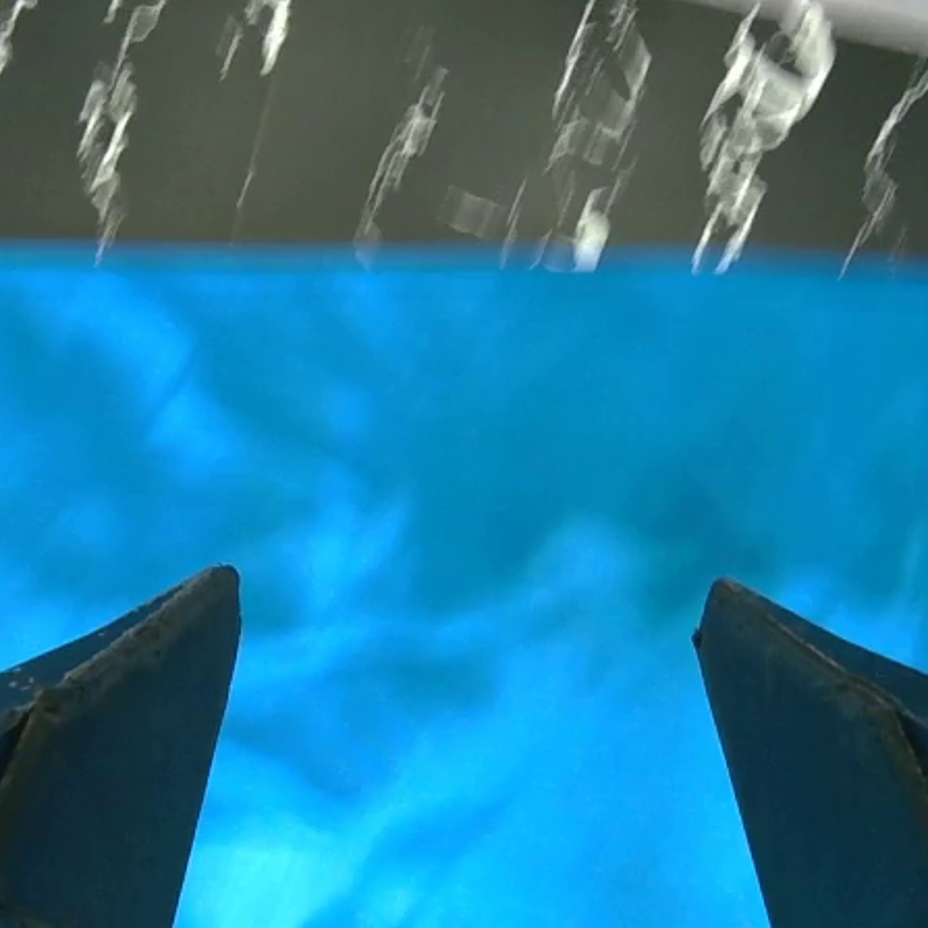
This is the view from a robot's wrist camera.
- left or right from the gripper to the napkin at 420,455: left
- forward gap from fingertips along the approach axis to the napkin at 420,455 (cm): 6
